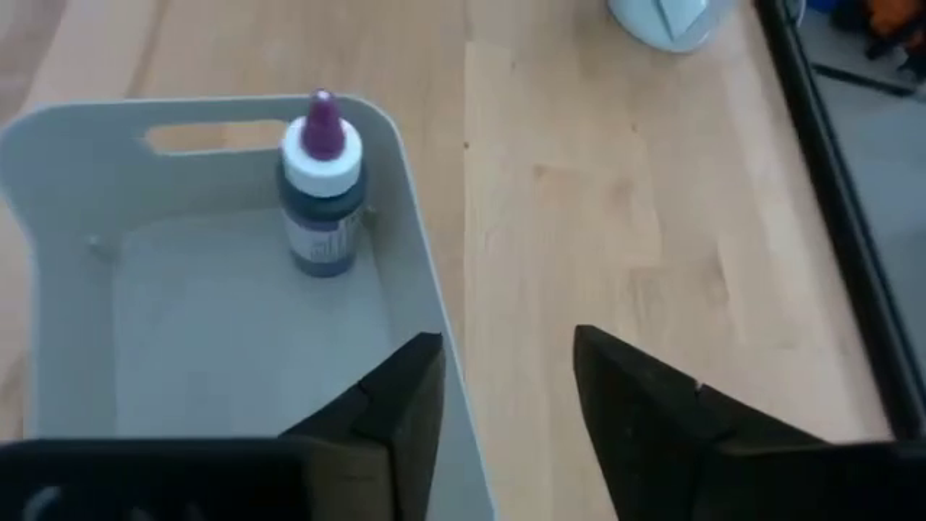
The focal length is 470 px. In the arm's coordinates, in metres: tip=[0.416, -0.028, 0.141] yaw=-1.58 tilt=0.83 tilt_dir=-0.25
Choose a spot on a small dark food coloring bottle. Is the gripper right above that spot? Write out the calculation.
Small dark food coloring bottle: pixel (320, 175)
Where the gripper would land: (414, 418)
Gap right in the image ≈ -0.053 m
Gap up in the image ≈ 0.070 m
Image right, in the arm's axes = (cos(yaw), sin(yaw)) = (cos(-1.58), sin(-1.58)) = (-0.009, -1.000)
Image up, in the arm's axes = (-sin(yaw), cos(yaw)) = (1.000, -0.009)
Move = gap right × image right + gap up × image up = -0.053 × (-0.009, -1.000) + 0.070 × (1.000, -0.009) = (0.070, 0.052) m
New position = tip + move = (0.416, -0.028) + (0.070, 0.052) = (0.486, 0.024) m
Distance to move = √(0.070² + 0.052²) = 0.087 m
Lined up (within 0.02 m)? 0.087 ≥ 0.02, so no
